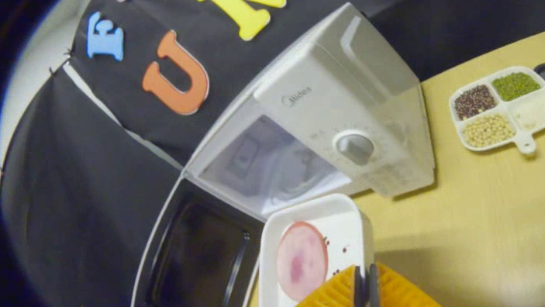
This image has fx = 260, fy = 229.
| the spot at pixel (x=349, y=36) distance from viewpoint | 26.2 centimetres |
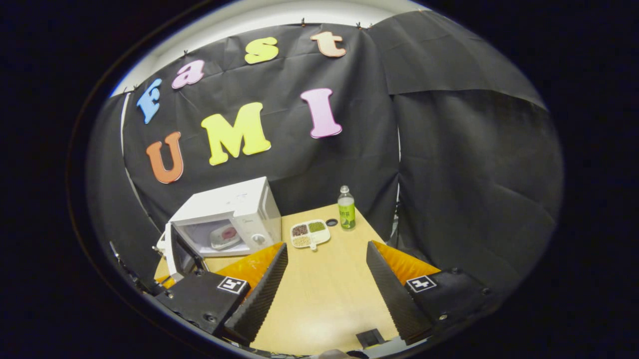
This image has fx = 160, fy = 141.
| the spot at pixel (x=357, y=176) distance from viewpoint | 93.9 centimetres |
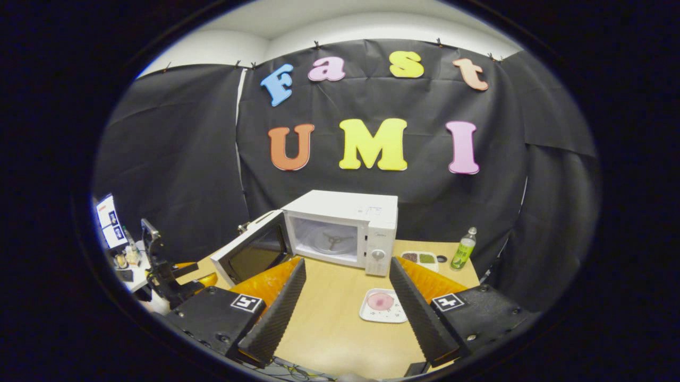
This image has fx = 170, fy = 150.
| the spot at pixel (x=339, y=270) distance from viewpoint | 60.4 centimetres |
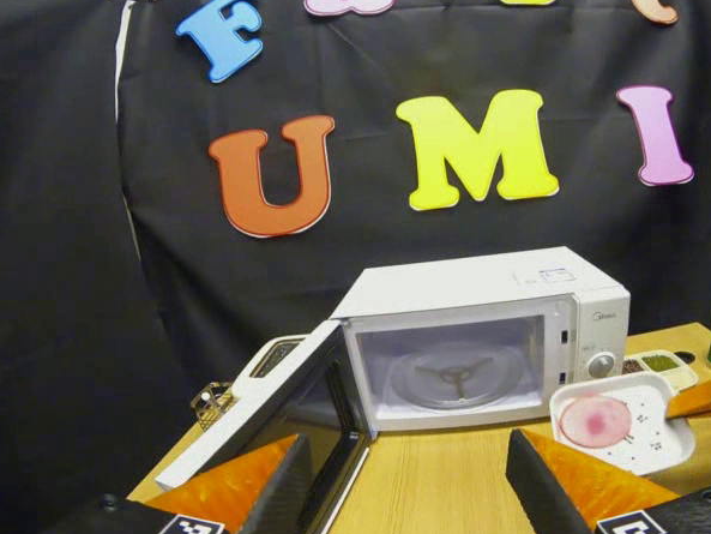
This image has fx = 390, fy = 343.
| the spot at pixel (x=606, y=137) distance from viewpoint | 72.1 centimetres |
